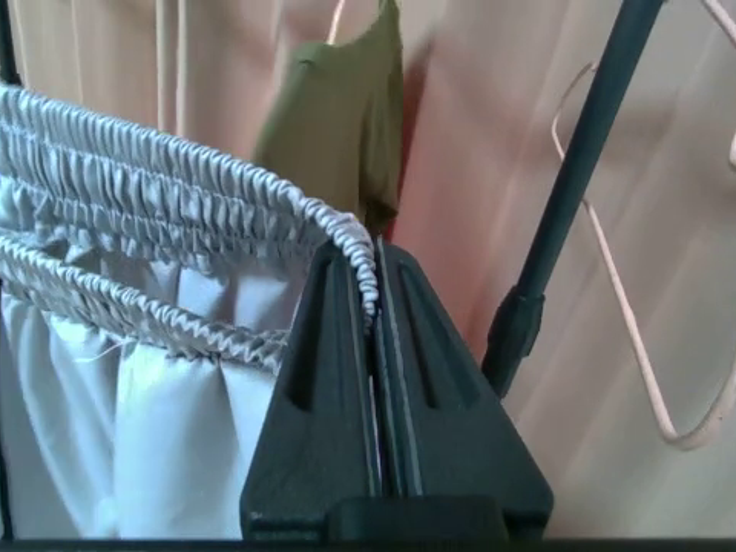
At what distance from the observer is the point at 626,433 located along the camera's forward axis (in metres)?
0.63

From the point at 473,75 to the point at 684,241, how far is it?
0.26m

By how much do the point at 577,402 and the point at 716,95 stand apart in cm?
36.3

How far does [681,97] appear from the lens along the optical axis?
0.46 metres

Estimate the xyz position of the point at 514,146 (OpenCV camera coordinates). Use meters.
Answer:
(0.148, -0.133, 0.524)

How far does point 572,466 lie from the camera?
2.222 ft

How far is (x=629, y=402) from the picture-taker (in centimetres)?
60.8

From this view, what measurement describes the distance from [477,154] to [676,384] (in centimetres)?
34.0

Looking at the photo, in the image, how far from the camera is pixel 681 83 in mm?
454

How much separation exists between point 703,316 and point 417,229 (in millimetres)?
309

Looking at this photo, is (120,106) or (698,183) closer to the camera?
(698,183)

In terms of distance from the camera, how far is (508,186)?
1.782ft

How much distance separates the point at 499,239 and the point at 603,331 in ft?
0.51

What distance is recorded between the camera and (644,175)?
0.50 metres

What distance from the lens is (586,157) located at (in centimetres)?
30.8

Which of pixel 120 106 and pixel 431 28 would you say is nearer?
pixel 431 28

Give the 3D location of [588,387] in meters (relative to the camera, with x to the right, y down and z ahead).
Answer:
(0.262, 0.133, 0.618)

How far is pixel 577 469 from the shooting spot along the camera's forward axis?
2.224ft

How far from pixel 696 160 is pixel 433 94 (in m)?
0.25

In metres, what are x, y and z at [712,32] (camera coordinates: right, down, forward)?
(0.285, -0.202, 0.436)
